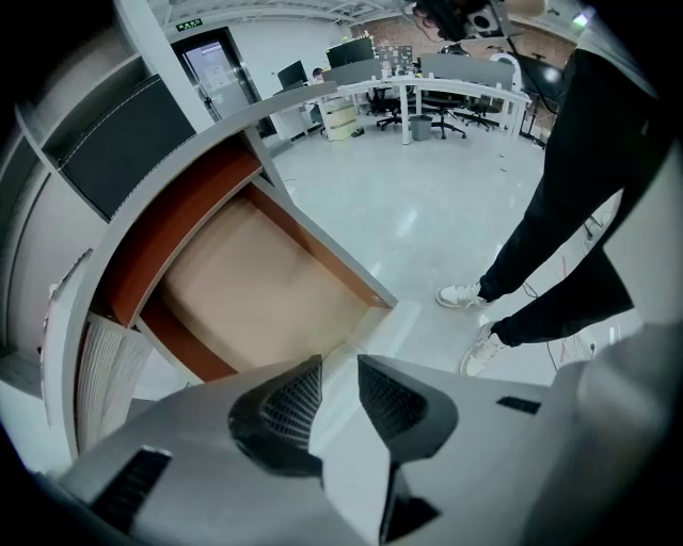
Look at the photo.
The z-distance from the camera to the surface at (x=289, y=167) is 1729 millimetres.
A string stretched from the surface at (x=328, y=325) to the open drawer at pixel (x=256, y=287) would measure 102 millimetres.
The open drawer at pixel (x=256, y=287) appears at a camera distance of 178 millimetres.
From the surface at (x=289, y=167) to the surface at (x=213, y=363) it is 2176 millimetres.
The distance from the camera to the surface at (x=215, y=278) is 160 millimetres.
